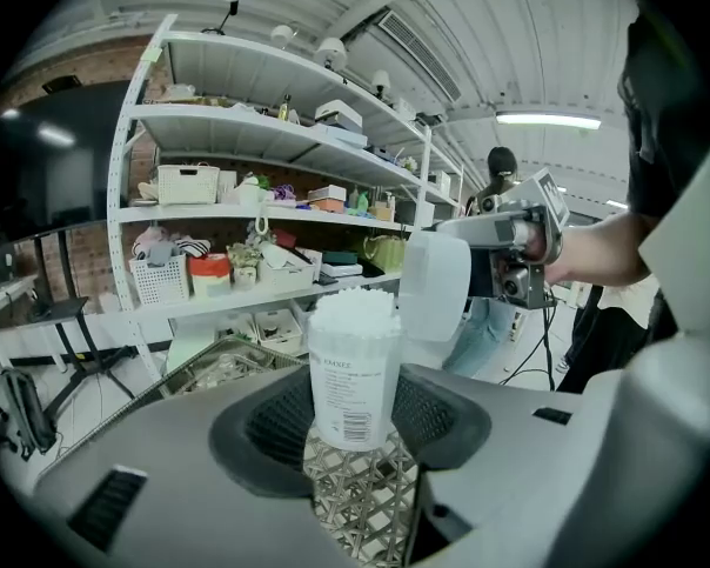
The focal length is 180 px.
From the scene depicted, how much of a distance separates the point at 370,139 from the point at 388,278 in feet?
4.42

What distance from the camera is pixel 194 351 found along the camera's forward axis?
68.7 cm

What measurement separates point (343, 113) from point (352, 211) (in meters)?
0.60

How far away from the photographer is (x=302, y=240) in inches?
58.86

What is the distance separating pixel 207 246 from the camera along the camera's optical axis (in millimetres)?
719

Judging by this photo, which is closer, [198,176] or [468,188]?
[198,176]

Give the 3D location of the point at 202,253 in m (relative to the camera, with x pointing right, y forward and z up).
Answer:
(-0.720, 0.680, 0.140)

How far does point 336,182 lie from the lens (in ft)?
5.01

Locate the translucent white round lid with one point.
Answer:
(434, 285)

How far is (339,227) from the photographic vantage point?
1.70 metres

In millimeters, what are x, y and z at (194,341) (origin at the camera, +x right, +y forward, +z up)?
(-865, 742, -320)

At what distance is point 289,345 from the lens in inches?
39.87

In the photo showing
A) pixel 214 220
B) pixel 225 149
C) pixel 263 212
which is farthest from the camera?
pixel 214 220

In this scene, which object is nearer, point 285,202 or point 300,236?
point 285,202

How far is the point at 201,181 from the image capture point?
1.581 feet

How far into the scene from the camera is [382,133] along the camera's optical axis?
1.26 meters

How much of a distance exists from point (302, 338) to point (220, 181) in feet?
3.33

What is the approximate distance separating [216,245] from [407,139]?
181.1 centimetres
